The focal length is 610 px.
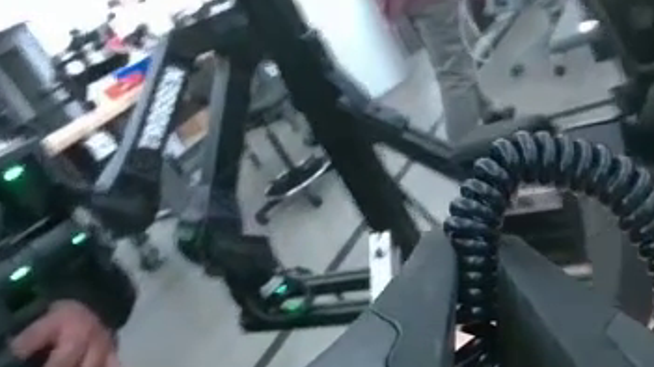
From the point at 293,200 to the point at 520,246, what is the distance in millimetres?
3614

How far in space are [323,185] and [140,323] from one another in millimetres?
1217

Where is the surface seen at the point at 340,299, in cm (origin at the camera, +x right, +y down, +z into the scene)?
(1.7, 12.8, 68.7)

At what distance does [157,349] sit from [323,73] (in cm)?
264.8

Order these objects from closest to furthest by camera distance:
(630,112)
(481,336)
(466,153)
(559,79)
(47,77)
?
1. (481,336)
2. (630,112)
3. (466,153)
4. (559,79)
5. (47,77)

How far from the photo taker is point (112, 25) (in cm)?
398.7

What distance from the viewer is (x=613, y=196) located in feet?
0.315

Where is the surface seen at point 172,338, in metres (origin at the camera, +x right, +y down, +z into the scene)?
(-0.691, 0.703, 2.926)

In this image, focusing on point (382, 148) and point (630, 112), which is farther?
point (382, 148)

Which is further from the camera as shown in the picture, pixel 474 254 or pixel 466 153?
pixel 466 153

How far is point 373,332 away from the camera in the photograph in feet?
0.230

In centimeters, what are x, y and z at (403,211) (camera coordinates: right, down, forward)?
(7.0, 2.5, 54.3)

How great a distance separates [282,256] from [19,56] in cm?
265.4

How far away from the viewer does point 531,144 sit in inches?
3.87

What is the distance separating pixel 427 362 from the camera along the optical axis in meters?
0.063

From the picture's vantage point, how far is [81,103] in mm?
4067

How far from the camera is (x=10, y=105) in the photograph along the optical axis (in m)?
4.382

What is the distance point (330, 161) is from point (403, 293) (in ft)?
1.484

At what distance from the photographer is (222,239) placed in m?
0.685

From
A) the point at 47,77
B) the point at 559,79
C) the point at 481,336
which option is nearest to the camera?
the point at 481,336

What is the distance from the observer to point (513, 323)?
8.5 cm

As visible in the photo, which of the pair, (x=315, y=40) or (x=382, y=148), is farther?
(x=382, y=148)

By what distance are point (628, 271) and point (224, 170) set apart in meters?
0.582
